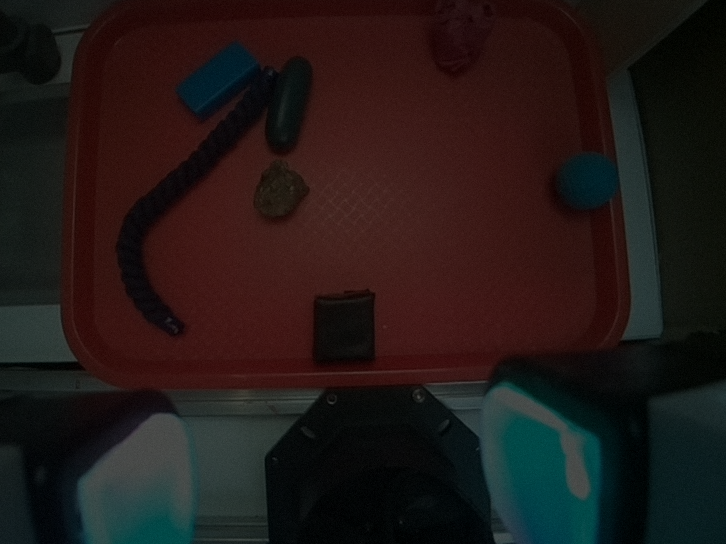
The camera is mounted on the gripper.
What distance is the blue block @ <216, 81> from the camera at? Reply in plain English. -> Roughly 0.288 metres.
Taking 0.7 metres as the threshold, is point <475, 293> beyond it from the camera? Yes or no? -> No
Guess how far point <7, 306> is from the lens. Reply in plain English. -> Somewhere near 0.282 metres.
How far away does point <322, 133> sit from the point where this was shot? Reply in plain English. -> I'd say 0.303 metres.
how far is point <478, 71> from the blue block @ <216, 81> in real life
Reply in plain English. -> It comes to 0.203 metres.
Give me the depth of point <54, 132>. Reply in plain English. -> Estimated at 0.295 metres.
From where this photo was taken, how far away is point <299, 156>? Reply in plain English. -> It's 0.300 metres away.
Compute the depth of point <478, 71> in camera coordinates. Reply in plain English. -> It's about 0.318 metres away.
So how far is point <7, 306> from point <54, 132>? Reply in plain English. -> Around 0.143 metres, point to point.
